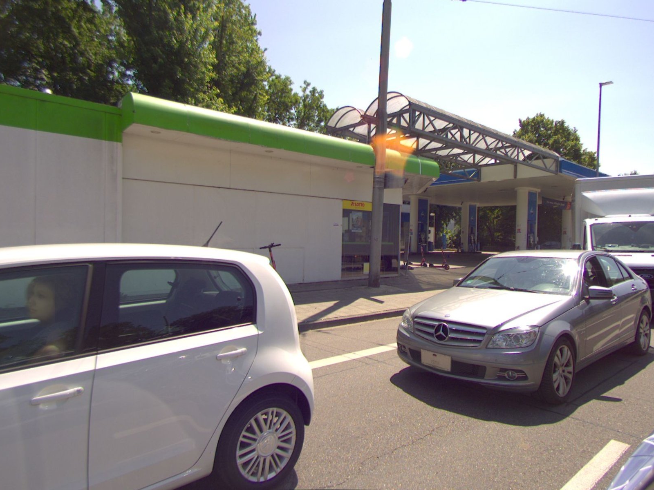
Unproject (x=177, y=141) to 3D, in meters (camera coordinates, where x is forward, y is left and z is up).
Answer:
(9.10, 3.36, 2.24)

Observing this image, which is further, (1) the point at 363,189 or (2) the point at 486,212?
(2) the point at 486,212

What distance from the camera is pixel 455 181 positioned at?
83.4 ft

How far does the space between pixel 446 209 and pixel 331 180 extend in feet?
136

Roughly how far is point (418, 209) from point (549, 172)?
41.8 feet

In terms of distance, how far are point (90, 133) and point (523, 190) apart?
82.8ft

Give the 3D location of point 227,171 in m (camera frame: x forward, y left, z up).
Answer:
(9.88, 2.43, 1.73)

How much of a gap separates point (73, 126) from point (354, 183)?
740cm

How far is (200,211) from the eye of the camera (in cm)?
953

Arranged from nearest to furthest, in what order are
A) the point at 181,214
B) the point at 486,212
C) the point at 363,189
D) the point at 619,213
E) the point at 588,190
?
1. the point at 181,214
2. the point at 619,213
3. the point at 588,190
4. the point at 363,189
5. the point at 486,212

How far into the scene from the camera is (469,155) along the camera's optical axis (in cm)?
2289

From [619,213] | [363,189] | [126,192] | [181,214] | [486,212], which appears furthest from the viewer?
[486,212]

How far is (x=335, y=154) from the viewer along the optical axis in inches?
414

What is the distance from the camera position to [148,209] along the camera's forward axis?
8802 mm

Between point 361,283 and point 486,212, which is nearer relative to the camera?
point 361,283

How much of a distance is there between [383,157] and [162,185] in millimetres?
5883

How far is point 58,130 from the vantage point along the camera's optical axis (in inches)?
296

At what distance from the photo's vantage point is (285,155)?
35.5ft

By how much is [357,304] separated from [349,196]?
4186mm

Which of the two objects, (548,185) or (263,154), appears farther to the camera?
(548,185)

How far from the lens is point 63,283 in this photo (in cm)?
216

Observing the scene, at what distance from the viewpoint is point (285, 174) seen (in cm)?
1094

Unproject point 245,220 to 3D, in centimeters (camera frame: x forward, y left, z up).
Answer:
(1028, 205, 61)
